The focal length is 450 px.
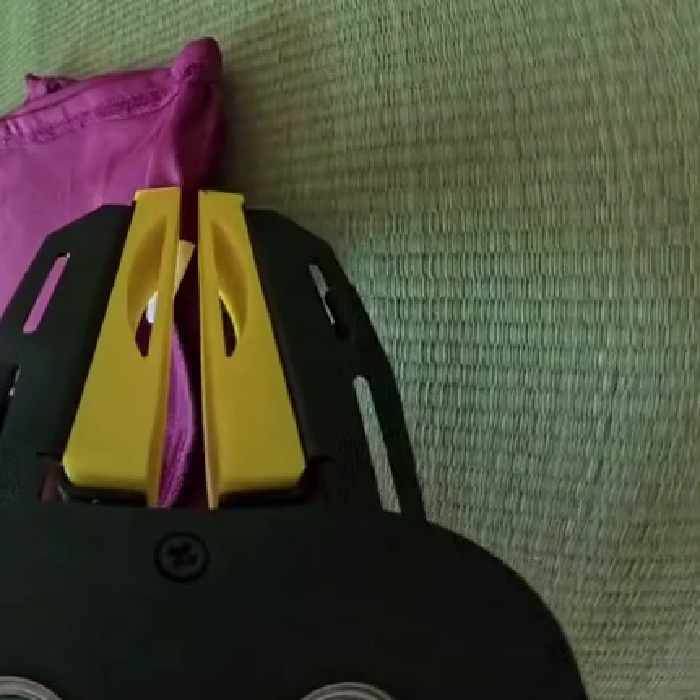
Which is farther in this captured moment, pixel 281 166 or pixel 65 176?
pixel 65 176

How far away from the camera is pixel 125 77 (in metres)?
0.166

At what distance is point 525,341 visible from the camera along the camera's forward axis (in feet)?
0.460

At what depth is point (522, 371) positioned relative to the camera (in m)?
0.142

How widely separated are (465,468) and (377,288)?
0.066m

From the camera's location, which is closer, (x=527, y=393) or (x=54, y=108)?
(x=527, y=393)

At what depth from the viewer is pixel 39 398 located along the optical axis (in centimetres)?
6.1

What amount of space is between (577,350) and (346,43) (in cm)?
12.4

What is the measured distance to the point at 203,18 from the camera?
155 millimetres

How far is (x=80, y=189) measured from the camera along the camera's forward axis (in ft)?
0.643

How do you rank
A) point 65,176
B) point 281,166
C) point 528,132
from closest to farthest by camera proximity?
point 528,132 → point 281,166 → point 65,176

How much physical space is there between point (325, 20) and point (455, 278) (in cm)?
10.1

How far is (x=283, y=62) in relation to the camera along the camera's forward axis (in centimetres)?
14.7

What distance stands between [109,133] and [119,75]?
3.0cm

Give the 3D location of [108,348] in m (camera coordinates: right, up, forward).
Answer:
(-0.040, -0.001, 0.071)

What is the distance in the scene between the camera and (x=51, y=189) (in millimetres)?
208

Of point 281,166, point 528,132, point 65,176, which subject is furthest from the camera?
point 65,176

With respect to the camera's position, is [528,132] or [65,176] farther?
[65,176]

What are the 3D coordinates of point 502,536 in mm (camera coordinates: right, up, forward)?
(54, -64, 154)

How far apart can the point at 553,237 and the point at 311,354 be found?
0.087 meters

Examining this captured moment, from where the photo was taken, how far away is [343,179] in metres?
0.150

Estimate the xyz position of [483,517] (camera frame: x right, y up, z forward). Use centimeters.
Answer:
(4.7, -5.7, 15.5)

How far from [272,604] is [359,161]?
13.2 centimetres
